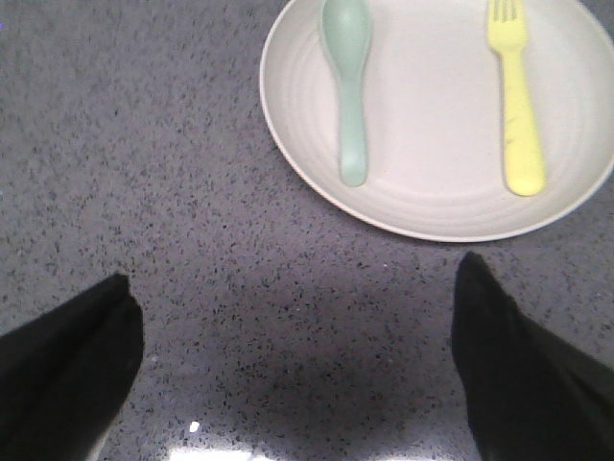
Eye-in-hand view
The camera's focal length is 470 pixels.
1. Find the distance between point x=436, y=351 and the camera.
In this image, the depth of point x=436, y=351 is roughly 256 mm.
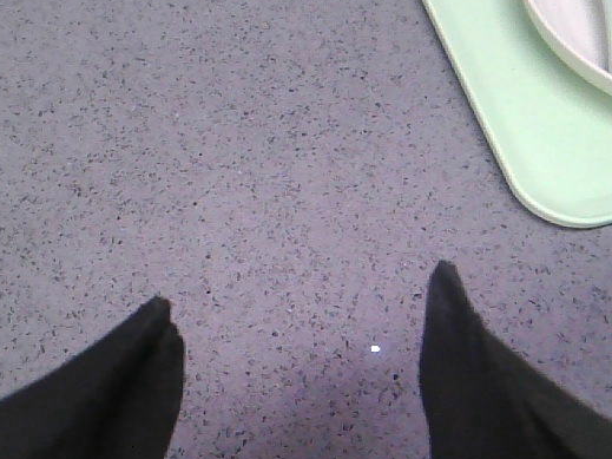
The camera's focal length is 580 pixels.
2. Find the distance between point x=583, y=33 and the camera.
In this image, the depth of point x=583, y=33 is roughly 356 mm.
